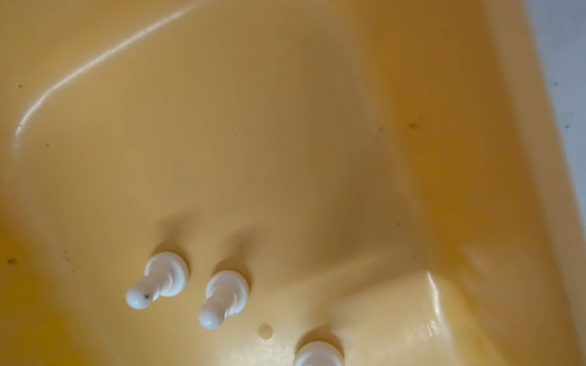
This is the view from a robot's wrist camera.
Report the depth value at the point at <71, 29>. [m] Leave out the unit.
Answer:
0.114
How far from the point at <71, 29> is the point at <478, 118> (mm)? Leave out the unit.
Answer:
117
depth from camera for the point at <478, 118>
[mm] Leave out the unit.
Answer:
65
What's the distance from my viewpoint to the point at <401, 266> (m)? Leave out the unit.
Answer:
0.121
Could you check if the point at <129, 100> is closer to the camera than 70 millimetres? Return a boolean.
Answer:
false
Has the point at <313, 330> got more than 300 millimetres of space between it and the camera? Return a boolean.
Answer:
false
